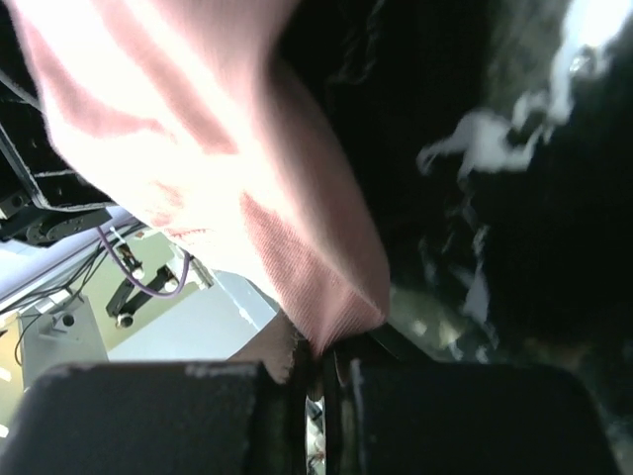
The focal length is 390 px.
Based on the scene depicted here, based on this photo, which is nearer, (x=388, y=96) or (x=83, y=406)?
(x=83, y=406)

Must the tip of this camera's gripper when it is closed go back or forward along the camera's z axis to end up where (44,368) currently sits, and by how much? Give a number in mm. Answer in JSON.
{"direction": "forward", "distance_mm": 667}

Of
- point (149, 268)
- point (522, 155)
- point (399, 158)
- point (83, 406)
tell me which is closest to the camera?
point (83, 406)

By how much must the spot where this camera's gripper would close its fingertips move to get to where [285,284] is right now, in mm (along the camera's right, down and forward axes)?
(-7, -8, -47)

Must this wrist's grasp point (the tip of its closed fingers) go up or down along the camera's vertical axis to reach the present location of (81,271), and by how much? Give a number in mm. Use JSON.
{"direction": "down", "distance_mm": 40}

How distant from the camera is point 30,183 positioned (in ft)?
0.689

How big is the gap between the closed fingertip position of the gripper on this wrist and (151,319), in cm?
271.1

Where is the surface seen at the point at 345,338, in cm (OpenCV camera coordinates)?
(0.6, 2.3, 9.3)

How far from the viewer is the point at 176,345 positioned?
2.461 metres

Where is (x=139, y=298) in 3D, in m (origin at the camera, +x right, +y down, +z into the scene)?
(-0.654, 0.205, 1.395)

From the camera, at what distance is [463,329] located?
0.097m

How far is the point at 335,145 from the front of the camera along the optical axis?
82mm

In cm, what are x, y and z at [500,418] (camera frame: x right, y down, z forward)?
(1.5, 1.4, 3.1)

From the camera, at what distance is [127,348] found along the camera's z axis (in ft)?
7.992

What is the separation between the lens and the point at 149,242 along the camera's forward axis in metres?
1.360

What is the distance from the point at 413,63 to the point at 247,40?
3.1 cm

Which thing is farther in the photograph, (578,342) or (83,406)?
(578,342)

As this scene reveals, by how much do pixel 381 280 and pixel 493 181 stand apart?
38 mm

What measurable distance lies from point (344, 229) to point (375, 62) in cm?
3.3

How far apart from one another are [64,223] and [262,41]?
40.0 cm

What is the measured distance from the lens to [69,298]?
0.776 meters

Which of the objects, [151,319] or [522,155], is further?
[151,319]

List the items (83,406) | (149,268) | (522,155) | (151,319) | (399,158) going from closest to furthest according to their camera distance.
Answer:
(83,406), (522,155), (399,158), (149,268), (151,319)

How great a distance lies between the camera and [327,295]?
0.096 metres

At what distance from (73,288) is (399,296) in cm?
83.7

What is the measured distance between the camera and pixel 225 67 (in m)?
0.074

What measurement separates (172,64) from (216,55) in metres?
0.020
